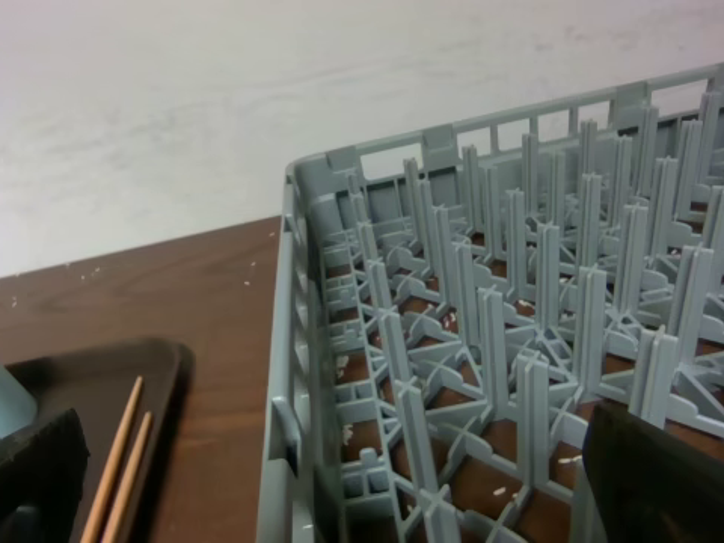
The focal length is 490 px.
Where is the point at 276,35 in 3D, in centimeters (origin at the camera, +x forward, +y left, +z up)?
(51.0, 9.0, 24.9)

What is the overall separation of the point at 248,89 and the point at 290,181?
17.6cm

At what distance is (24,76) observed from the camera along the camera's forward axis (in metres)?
0.504

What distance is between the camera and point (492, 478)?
0.830 ft

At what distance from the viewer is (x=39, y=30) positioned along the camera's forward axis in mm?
485

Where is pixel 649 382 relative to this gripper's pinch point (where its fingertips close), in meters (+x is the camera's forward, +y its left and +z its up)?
(0.141, -0.140, -0.018)

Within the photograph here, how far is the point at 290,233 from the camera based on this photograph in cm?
32.7

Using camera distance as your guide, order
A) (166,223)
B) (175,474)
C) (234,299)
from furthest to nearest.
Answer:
(166,223) > (234,299) > (175,474)

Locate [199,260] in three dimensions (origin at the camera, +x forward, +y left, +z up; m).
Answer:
(0.548, 0.185, 0.013)

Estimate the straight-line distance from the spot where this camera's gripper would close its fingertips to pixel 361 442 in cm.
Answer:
19.7

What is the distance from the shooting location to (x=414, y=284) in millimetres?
401

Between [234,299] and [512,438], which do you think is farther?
[234,299]

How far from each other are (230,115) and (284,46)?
9.7 centimetres

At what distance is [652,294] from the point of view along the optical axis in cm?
34.6

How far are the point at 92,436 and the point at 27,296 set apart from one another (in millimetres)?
311

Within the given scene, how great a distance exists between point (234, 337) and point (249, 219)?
232mm

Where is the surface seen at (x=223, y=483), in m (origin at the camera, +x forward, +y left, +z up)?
(0.287, 0.082, -0.126)

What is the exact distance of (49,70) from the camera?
1.653ft

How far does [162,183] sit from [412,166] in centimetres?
31.7

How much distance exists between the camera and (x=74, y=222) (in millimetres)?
587

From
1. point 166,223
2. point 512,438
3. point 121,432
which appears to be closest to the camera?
point 512,438

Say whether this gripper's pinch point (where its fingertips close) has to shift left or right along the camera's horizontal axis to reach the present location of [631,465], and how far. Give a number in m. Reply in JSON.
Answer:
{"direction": "right", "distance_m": 0.049}

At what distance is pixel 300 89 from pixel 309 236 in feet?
0.652

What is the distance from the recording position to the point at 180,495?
0.285 m

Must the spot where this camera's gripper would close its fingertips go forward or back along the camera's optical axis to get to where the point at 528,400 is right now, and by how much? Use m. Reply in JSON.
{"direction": "forward", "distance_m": 0.123}

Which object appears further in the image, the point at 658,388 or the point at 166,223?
the point at 166,223

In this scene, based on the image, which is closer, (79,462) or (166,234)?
(79,462)
